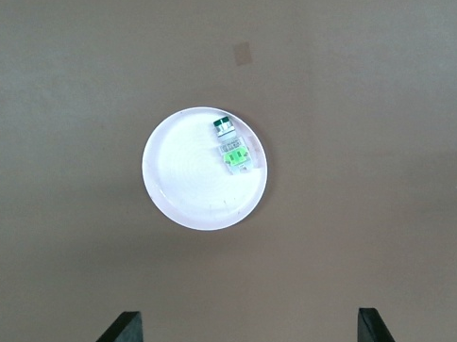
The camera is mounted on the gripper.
Left or right: where is the pink plate at (183, 175) relative to the jaws? Use a full sentence. Horizontally, the pink plate at (183, 175) is offset from the gripper to the left.
For the gripper to line up with the pink plate at (183, 175), what vertical move in the tool frame is needed? [cm] Round it. Use a full sentence. The vertical component of the pink plate at (183, 175)'s offset from the gripper axis, in the wrist image, is 3 cm up.
How much farther forward along the gripper's axis is the pink plate at (183, 175) than the fingertips? [cm] Round it. Use a full sentence. Projected onto the approach axis, the distance from the fingertips to the pink plate at (183, 175) comes to 40 cm.
